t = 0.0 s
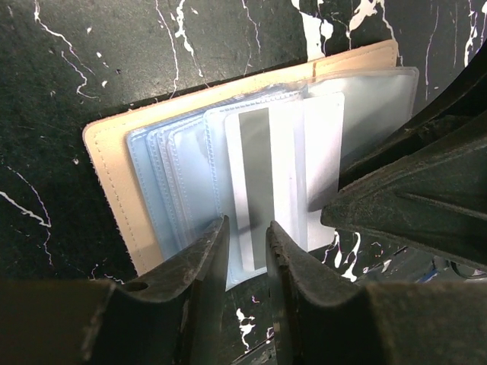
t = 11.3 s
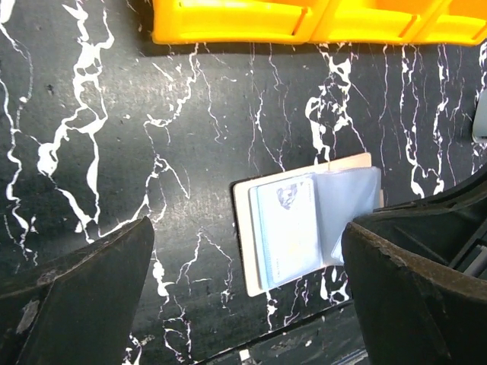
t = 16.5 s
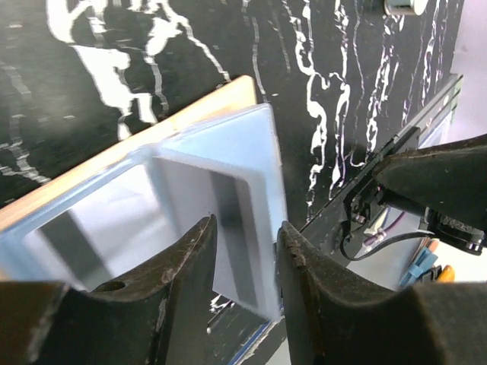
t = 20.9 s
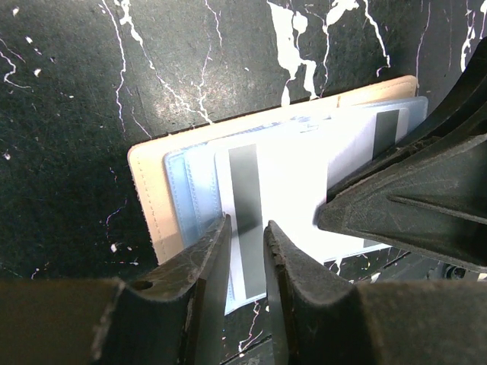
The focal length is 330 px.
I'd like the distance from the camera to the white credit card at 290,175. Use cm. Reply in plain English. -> The white credit card at 290,175 lies at roughly 15.5 cm from the camera.
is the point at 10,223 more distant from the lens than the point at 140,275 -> No
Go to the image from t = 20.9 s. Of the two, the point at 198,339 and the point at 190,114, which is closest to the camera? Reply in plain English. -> Between the point at 190,114 and the point at 198,339, the nearer to the camera turns out to be the point at 198,339.
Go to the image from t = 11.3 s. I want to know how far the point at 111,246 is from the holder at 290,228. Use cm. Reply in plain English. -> The vector from the point at 111,246 to the holder at 290,228 has a length of 20.7 cm.
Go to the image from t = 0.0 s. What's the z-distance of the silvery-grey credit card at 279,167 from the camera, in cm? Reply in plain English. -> The depth of the silvery-grey credit card at 279,167 is 15.0 cm.
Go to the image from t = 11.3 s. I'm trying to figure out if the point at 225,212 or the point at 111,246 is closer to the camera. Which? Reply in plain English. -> In the depth comparison of the point at 225,212 and the point at 111,246, the closer one is the point at 111,246.
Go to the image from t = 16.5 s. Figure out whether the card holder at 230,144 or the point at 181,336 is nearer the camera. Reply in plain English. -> Of the point at 181,336 and the card holder at 230,144, the lower depth value goes to the point at 181,336.
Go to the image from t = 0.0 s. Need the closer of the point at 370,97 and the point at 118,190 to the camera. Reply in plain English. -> Of the point at 370,97 and the point at 118,190, the shallower in depth is the point at 118,190.
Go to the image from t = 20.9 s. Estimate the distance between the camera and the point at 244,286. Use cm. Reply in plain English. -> The point at 244,286 lies at roughly 17.1 cm from the camera.
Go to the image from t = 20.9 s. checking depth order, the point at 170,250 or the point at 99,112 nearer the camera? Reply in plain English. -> Of the point at 170,250 and the point at 99,112, the lower depth value goes to the point at 99,112.
